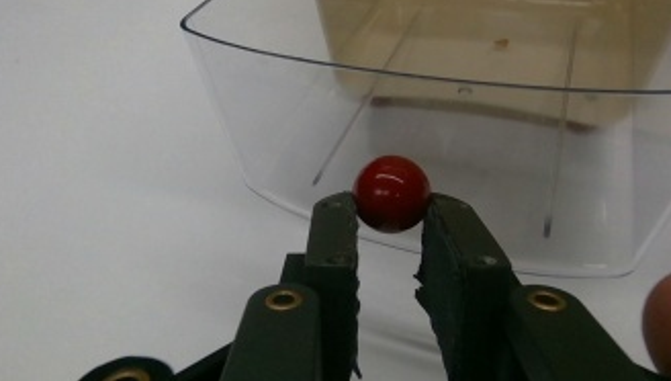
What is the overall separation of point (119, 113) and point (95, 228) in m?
0.079

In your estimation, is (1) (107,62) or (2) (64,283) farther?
(1) (107,62)

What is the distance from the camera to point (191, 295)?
18.9 centimetres

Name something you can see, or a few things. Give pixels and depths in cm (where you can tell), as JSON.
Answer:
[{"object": "clear plastic drawer", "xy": [584, 207]}, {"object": "small red knob", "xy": [391, 191], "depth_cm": 10.4}]

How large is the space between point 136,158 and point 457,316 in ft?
0.700

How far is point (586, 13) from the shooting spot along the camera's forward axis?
0.246m

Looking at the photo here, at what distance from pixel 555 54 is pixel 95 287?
253mm

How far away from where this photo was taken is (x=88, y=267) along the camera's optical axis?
20.8 centimetres

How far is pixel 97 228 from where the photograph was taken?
0.723 ft

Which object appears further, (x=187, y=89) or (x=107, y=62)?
(x=107, y=62)

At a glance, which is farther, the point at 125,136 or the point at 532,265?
the point at 125,136

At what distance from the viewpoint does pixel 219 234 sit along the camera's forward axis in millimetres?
203

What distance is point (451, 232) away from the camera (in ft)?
0.283

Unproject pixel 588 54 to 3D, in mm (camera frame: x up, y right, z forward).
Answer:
(70, 131, 226)

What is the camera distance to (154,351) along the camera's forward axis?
17.8 centimetres

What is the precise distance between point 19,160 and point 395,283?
228 mm

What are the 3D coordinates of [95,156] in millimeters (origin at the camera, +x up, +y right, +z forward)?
(18, -132, 249)

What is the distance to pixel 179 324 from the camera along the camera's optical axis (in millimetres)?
183
